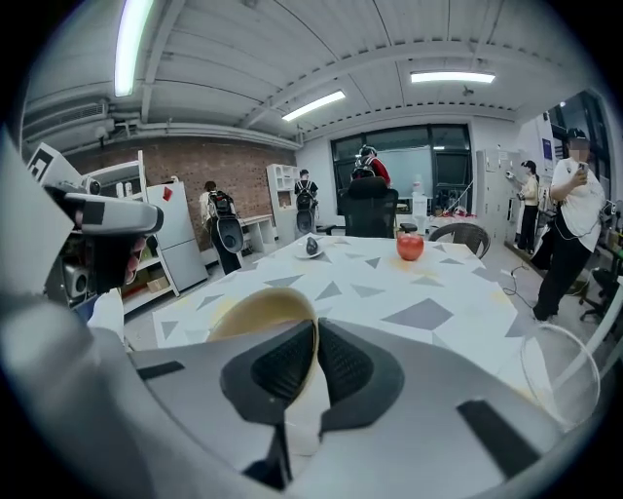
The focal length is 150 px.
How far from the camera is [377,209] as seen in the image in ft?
3.901

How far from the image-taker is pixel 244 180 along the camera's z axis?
2940 millimetres

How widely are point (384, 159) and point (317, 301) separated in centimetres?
412.3

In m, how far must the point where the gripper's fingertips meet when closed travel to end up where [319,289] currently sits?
0.215

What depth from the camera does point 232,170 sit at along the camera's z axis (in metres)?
2.649

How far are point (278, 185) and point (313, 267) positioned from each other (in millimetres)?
3551

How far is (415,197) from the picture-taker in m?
2.638

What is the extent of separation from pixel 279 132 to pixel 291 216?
238.6 centimetres

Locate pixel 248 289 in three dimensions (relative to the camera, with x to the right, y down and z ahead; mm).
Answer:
(-169, 106, 344)

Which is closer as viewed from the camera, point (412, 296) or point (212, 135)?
point (412, 296)

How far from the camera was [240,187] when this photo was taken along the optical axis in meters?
2.886

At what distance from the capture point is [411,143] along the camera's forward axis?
2729 millimetres

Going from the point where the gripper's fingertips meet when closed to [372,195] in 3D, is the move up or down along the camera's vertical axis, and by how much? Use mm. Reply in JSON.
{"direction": "up", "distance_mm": 504}

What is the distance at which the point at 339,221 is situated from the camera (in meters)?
4.142

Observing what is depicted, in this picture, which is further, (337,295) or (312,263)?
(312,263)

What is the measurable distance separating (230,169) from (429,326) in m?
3.594

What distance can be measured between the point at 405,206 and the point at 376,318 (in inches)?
106.95

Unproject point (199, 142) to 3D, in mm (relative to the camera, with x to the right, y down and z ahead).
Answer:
(-2188, -1968, 1979)

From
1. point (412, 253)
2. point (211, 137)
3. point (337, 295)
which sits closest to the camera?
point (337, 295)

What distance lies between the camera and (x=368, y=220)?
4.058ft

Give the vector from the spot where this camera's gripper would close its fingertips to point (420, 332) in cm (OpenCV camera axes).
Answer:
(16.0, 7.2, 6.6)

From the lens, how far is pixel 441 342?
14.7 cm

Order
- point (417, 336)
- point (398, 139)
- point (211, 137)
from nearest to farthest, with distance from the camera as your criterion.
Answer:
point (417, 336)
point (211, 137)
point (398, 139)

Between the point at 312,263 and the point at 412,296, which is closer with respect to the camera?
the point at 412,296

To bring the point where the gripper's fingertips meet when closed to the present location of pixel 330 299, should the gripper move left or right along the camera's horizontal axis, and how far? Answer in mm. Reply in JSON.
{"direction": "right", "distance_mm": 36}

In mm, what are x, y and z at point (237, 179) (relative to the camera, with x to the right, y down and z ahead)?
(-1694, -1462, 2787)

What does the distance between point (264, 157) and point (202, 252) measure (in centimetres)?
263.9
